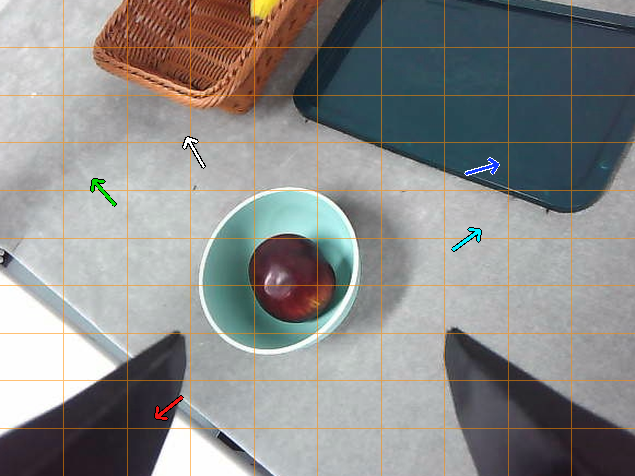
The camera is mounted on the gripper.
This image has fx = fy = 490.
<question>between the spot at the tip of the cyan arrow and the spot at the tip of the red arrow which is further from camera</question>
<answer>the spot at the tip of the cyan arrow</answer>
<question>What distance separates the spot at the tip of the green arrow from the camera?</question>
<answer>20.0 inches</answer>
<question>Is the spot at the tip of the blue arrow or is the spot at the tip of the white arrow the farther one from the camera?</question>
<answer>the spot at the tip of the white arrow</answer>
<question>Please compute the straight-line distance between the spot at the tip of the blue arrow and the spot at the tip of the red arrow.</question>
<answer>12.7 inches</answer>
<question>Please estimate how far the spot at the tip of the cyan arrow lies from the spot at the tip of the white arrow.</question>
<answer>11.5 inches</answer>
